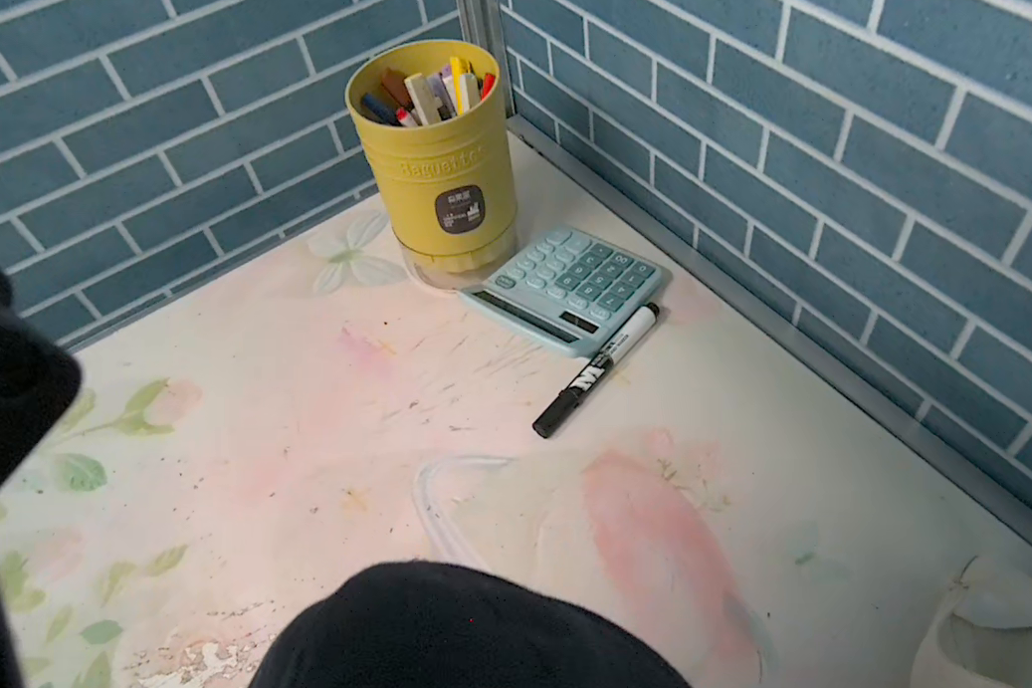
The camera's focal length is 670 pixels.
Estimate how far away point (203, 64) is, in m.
0.599
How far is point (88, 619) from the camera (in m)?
0.461
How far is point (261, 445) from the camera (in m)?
0.534
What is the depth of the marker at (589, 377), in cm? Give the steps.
True size ~ 14.5 cm
Opposite edges: (537, 434), (655, 305)
Size in the image = sqrt((655 - 537)**2 + (434 - 305)**2) = 175 px
Depth = focal length * true size / size in the image = 670 * 14.5 / 175 = 55.5 cm
